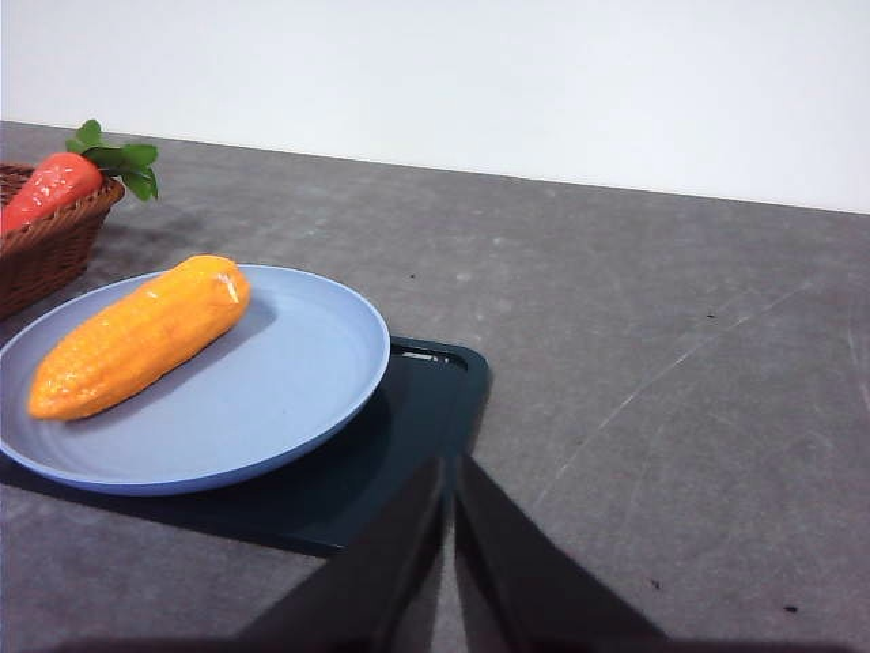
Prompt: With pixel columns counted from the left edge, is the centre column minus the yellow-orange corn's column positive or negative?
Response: positive

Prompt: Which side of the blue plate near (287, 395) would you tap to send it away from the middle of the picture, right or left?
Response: right

